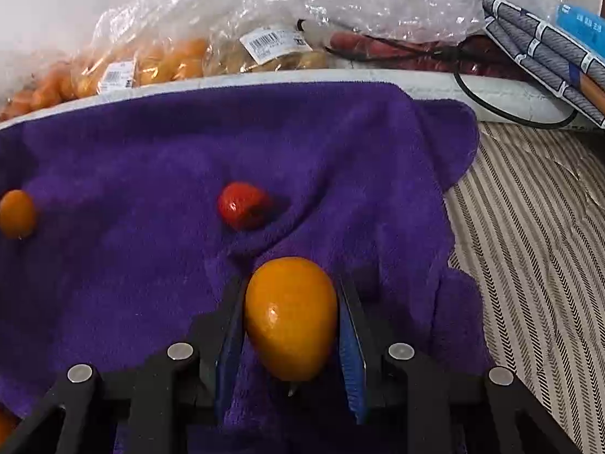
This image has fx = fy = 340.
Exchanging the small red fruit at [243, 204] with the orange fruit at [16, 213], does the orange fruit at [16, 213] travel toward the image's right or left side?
Right
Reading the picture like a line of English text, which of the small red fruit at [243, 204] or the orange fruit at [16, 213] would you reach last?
The small red fruit
